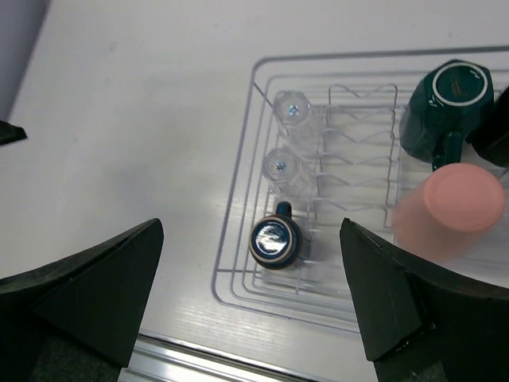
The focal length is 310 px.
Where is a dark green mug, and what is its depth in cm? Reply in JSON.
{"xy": [449, 99], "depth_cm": 29.6}
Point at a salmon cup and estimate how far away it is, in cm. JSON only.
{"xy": [453, 208], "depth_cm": 25.3}
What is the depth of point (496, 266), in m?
0.363
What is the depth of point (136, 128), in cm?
58.3
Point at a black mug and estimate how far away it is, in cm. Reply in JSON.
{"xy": [497, 119], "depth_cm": 31.2}
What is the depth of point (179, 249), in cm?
49.4
